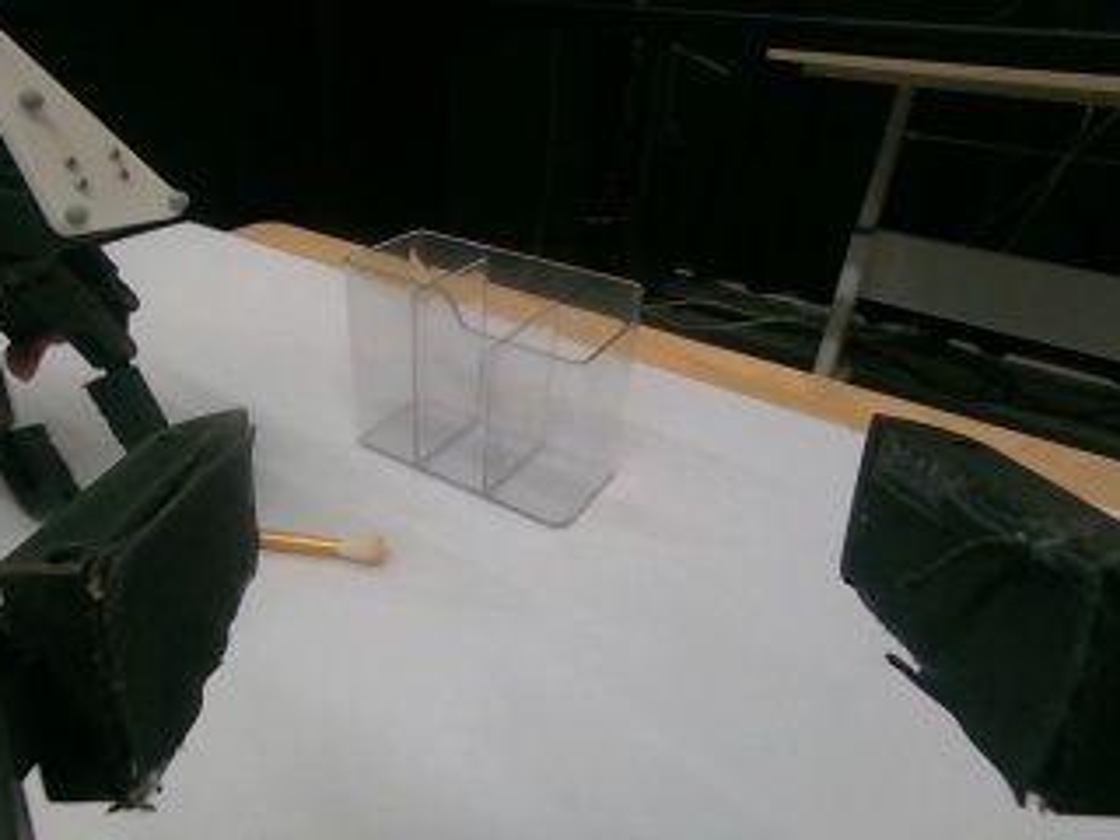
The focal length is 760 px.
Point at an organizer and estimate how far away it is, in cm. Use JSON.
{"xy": [456, 404], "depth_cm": 35.0}
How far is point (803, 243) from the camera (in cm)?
207.8
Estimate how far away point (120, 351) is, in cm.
31.5
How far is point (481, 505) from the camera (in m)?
0.363
